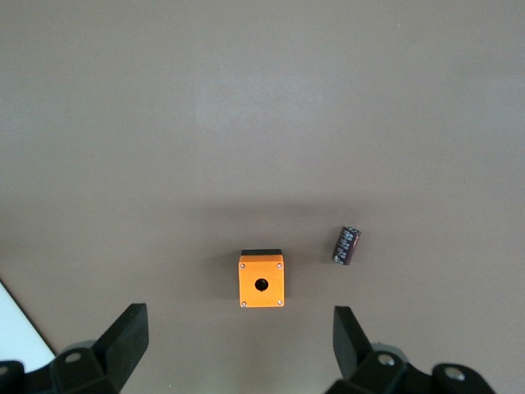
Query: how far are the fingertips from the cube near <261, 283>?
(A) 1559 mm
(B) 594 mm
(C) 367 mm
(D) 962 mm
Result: (C) 367 mm
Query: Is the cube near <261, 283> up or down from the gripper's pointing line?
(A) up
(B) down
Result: (B) down
